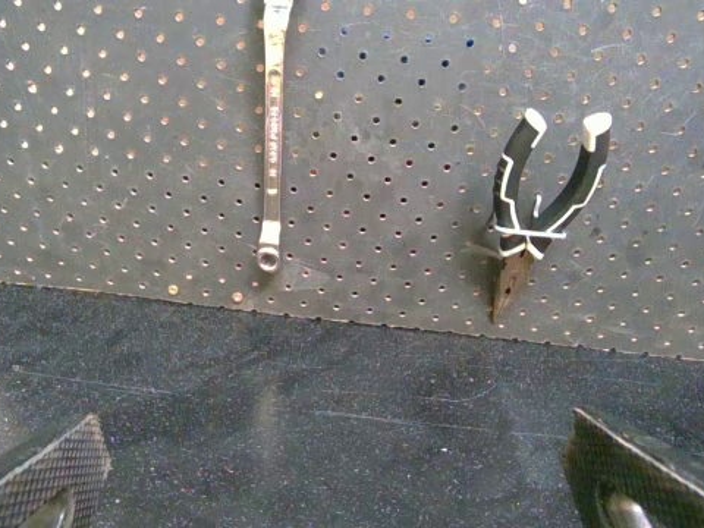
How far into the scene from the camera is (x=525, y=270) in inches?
13.32

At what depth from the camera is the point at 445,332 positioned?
1.275ft

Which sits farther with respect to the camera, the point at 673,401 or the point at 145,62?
the point at 673,401

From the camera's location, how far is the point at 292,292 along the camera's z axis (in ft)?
1.234

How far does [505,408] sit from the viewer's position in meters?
0.325

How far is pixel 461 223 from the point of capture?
0.346 m

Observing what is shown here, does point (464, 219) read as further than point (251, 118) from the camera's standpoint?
Yes

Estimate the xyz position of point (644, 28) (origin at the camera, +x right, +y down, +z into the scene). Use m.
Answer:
(0.170, -0.137, 0.287)

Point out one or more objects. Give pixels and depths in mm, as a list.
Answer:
- wrench (275, 132): 312 mm
- pliers (509, 191): 294 mm

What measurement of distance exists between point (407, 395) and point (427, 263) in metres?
0.099

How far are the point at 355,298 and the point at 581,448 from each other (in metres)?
0.291

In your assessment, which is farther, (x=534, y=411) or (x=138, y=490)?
(x=534, y=411)

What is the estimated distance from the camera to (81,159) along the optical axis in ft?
1.087

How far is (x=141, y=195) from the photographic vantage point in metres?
0.343

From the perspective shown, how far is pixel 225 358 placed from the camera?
0.333 m

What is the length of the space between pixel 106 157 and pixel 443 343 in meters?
0.289

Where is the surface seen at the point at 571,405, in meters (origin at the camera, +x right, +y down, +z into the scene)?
(0.151, 0.098, 0.335)

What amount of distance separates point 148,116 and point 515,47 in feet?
0.791
